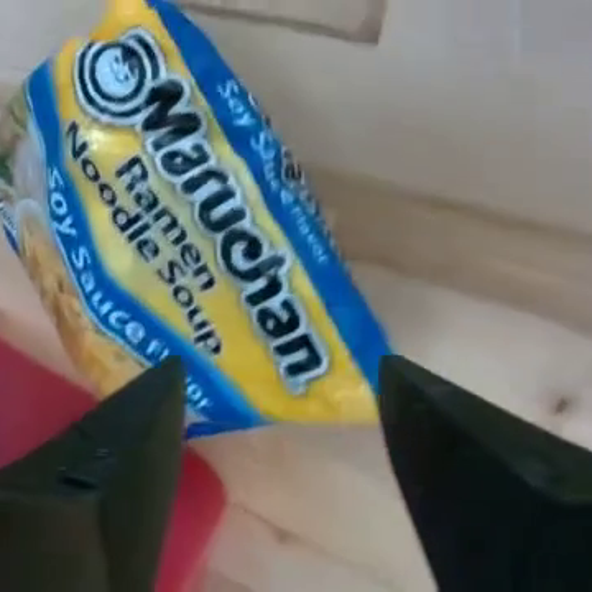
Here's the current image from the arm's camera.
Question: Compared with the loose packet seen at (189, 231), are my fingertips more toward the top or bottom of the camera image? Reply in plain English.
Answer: The fingertips are nearer the bottom of the camera image than the loose packet seen at (189, 231).

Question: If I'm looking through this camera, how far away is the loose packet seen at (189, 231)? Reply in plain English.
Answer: Depth: 132 mm.

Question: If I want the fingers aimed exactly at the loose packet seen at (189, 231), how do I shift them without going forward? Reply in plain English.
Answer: 24 mm left and 24 mm up, roughly.

